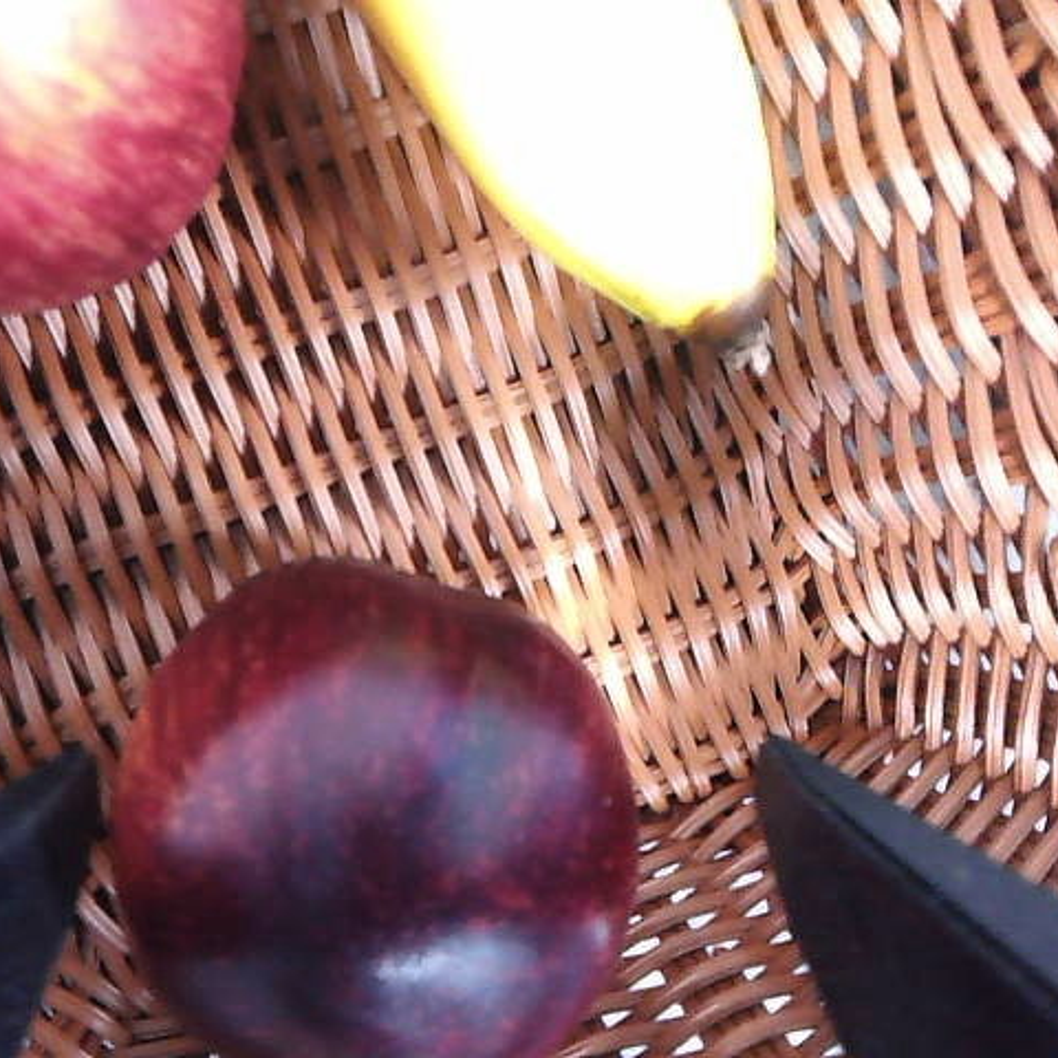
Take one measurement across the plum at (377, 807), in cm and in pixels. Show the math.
Physical size: about 5.7 cm
Endpoints: (111, 807), (635, 807)
Size in the image = 635 - 111 = 524 px
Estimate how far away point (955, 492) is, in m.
0.133
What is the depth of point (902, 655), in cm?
15.4
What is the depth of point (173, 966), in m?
0.101
